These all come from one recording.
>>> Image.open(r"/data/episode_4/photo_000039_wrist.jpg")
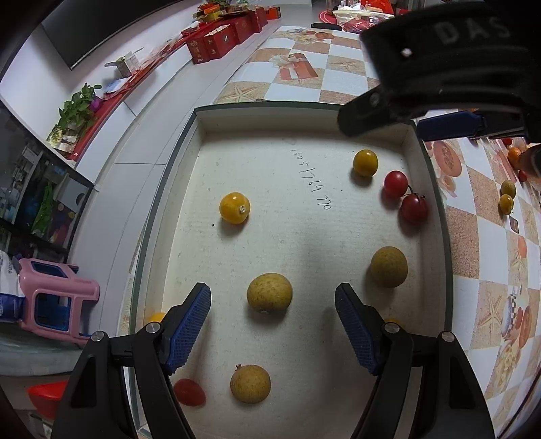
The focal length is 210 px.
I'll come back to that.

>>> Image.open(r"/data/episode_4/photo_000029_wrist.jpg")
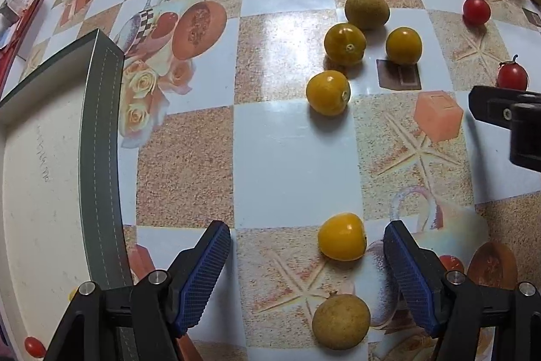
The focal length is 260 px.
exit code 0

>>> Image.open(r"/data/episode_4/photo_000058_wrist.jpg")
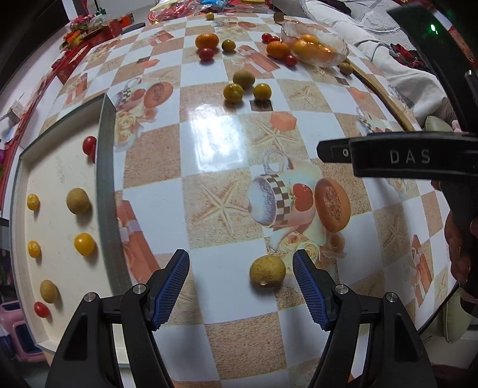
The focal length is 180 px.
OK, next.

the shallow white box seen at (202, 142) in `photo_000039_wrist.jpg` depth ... 19.0 centimeters.
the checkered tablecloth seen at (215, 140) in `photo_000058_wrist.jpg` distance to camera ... 17.6 centimeters.
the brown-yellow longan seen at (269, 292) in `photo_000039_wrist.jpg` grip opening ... 2.7 centimeters.
